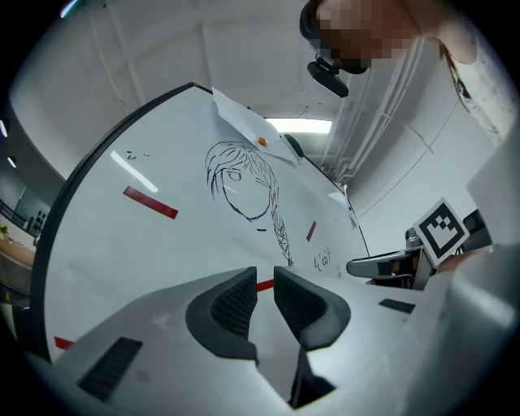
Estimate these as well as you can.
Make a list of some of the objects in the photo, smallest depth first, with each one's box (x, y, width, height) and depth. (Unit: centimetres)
- red tape strip: [256, 280, 18, 12], 14.1 cm
- white paper sheet: [212, 88, 85, 75], 31.7 cm
- white paper sheet: [328, 192, 31, 35], 67.7 cm
- fluorescent ceiling light: [266, 119, 66, 15], 141.9 cm

